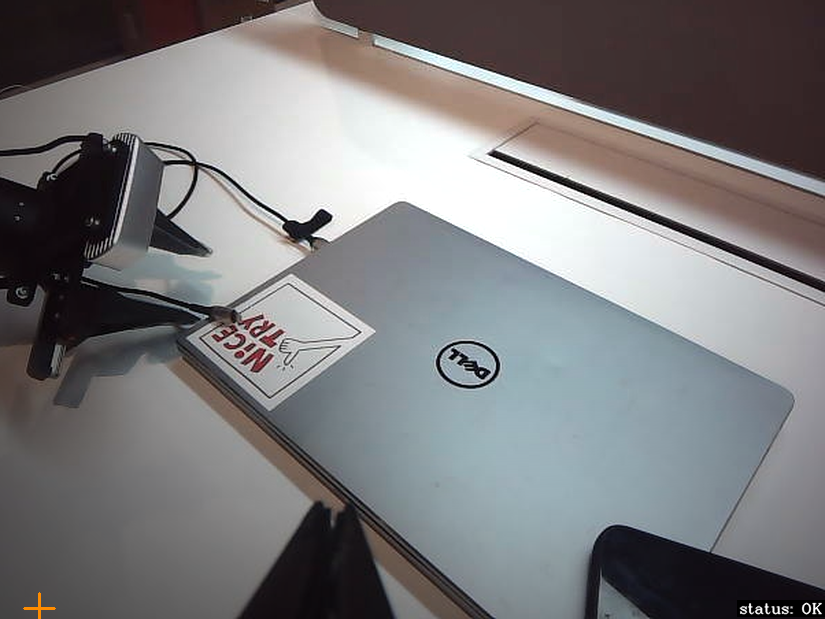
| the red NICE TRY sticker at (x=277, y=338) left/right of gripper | Left |
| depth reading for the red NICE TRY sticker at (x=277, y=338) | 41.4 cm |
